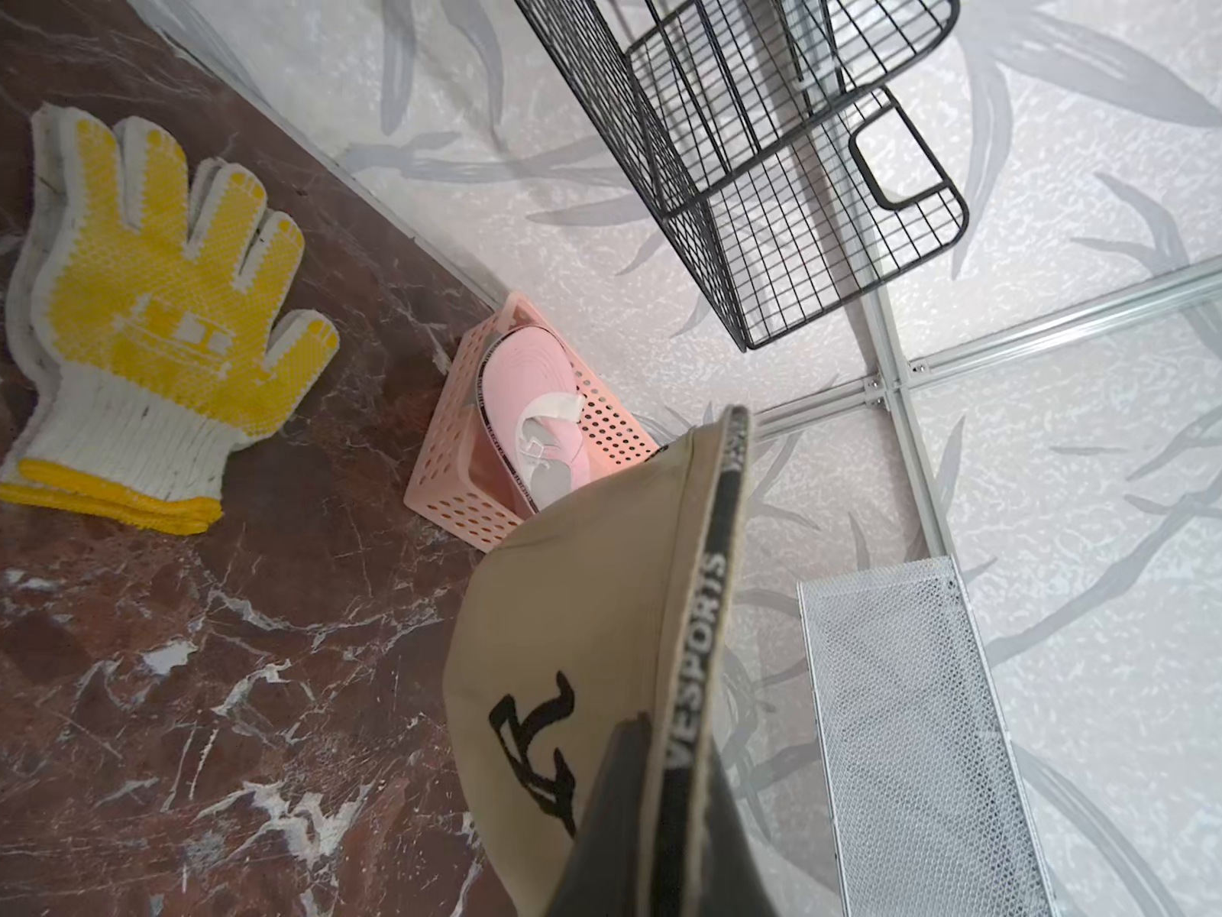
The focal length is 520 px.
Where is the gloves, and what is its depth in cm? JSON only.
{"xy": [160, 293], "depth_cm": 29.8}
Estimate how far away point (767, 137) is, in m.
0.461
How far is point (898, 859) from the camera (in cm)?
56.8
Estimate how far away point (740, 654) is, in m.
0.763
